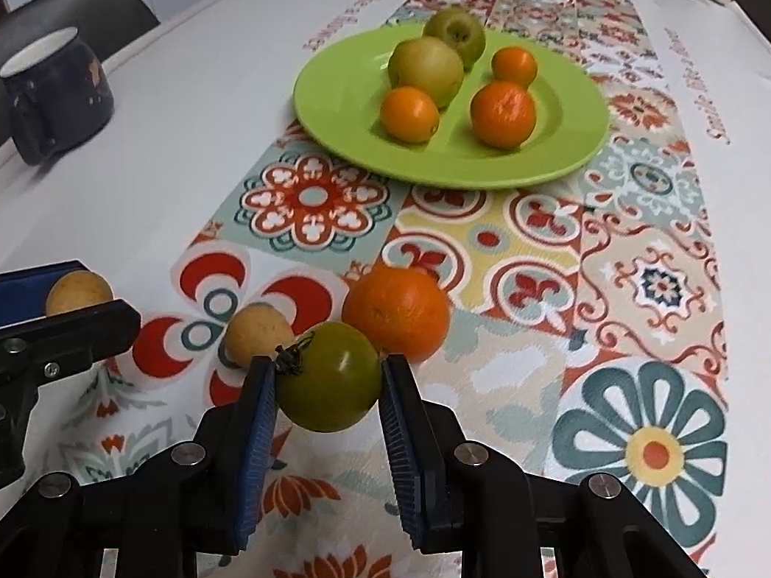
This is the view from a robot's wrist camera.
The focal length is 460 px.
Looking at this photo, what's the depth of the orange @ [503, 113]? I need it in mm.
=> Somewhere near 238mm.
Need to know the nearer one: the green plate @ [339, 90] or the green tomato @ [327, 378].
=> Closer: the green tomato
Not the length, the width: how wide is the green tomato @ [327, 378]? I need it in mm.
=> Just about 28mm.
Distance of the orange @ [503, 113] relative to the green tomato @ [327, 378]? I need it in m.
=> Roughly 0.199m in a straight line.
